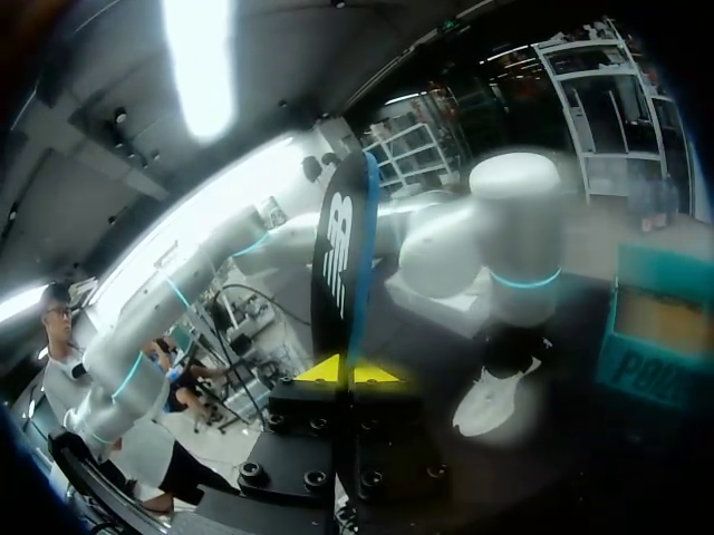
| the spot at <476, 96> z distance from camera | 311.6 centimeters |
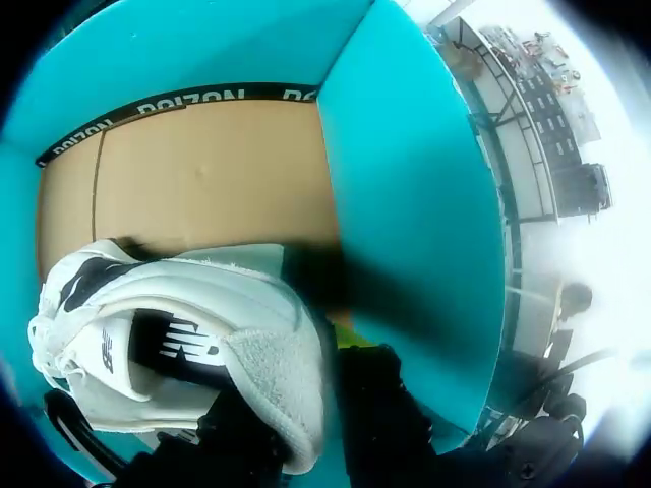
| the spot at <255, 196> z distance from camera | 17.7 centimeters |
